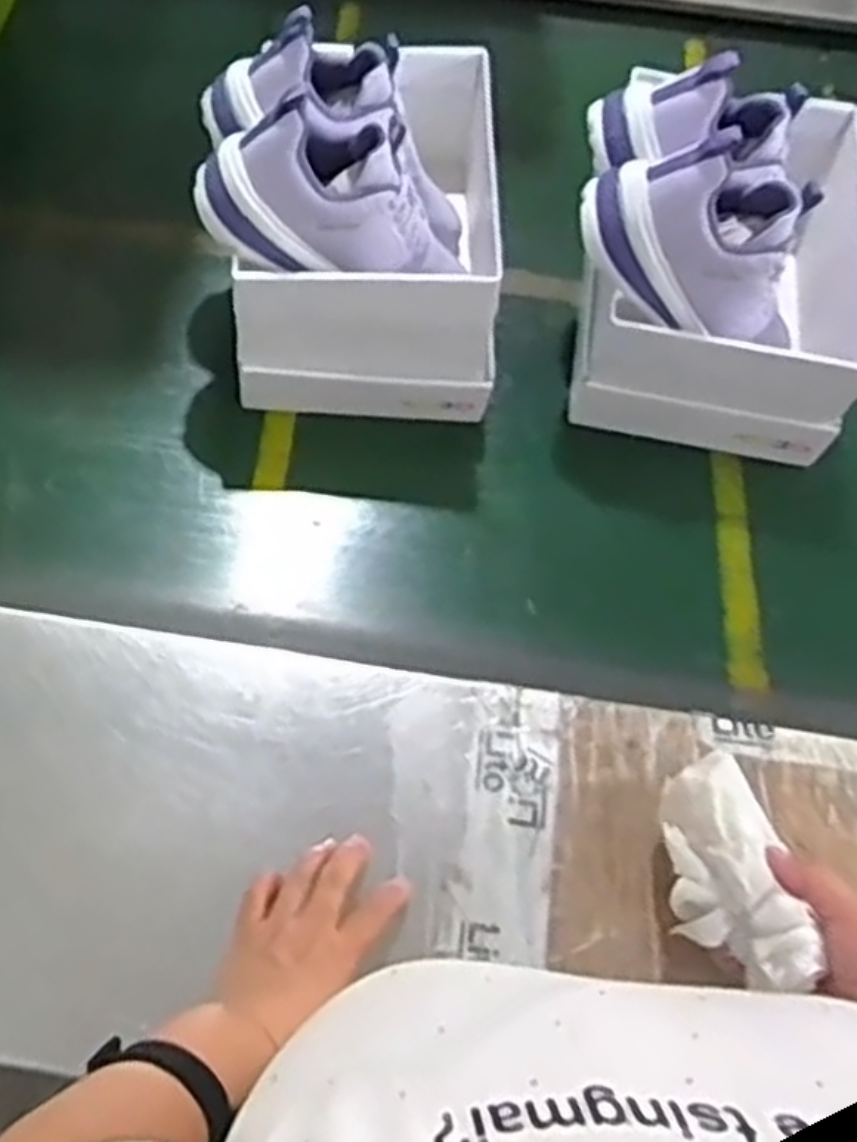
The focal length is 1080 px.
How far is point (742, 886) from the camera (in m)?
0.586
